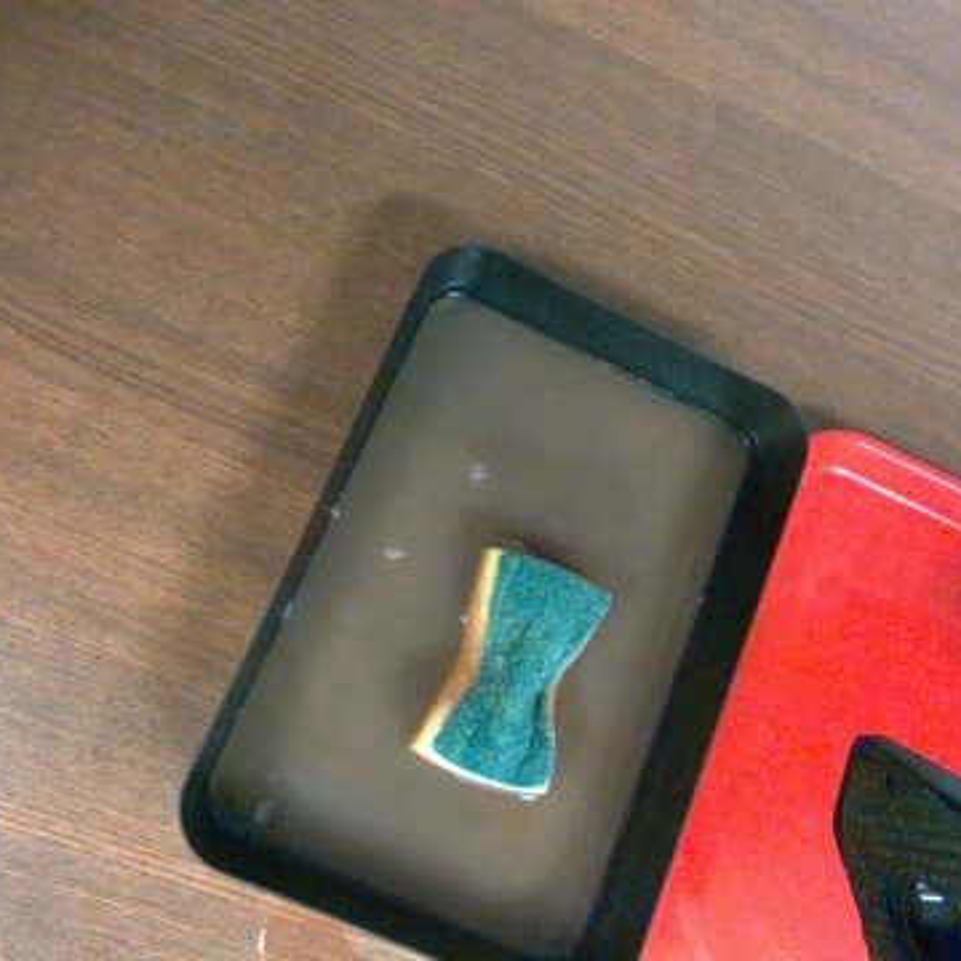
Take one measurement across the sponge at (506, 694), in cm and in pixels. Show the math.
Real size ≈ 9.3 cm
Endpoints: (474, 780), (554, 567)
Size in pixels = √((554 - 474)² + (780 - 567)²) = 228 px
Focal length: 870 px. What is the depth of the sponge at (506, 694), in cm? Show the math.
Distance from the camera = focal length · real size / size in pixels = 870 · 9.3 / 228 = 35.5 cm
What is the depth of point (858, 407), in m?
0.440
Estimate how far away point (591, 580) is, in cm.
39.3
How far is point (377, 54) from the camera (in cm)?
42.7
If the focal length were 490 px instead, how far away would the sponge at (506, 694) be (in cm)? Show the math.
Distance from the camera = focal length · real size / size in pixels = 490 · 9.3 / 228 = 20.0 cm
